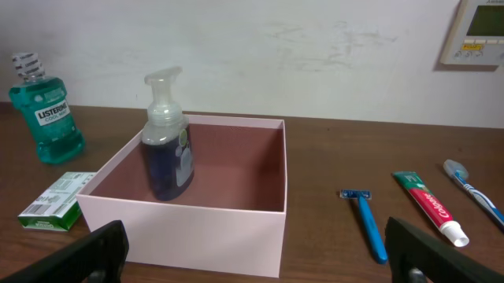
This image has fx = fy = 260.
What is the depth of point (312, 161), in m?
0.455
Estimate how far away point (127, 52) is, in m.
0.593
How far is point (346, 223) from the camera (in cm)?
32.6
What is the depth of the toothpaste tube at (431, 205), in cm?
36.9
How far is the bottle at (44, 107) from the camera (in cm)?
39.9
